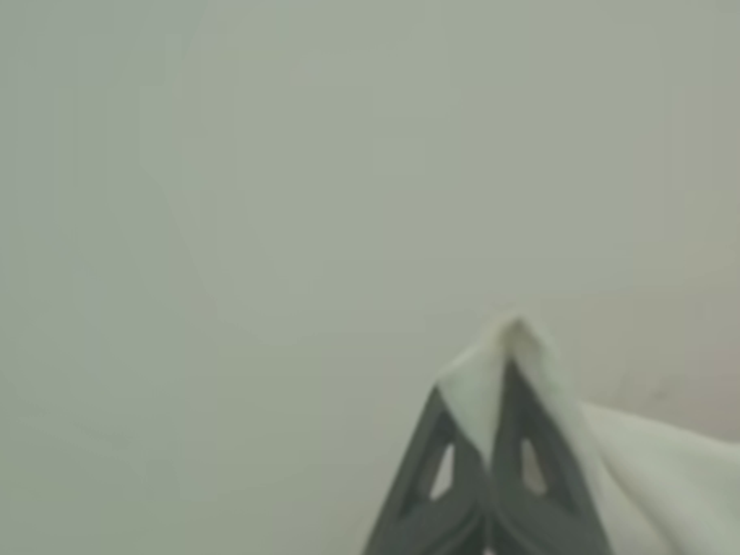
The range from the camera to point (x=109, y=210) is 26 cm.
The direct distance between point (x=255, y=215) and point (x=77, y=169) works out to 5 cm.
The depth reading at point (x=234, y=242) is 26 cm.
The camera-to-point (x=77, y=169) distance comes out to 26 cm.
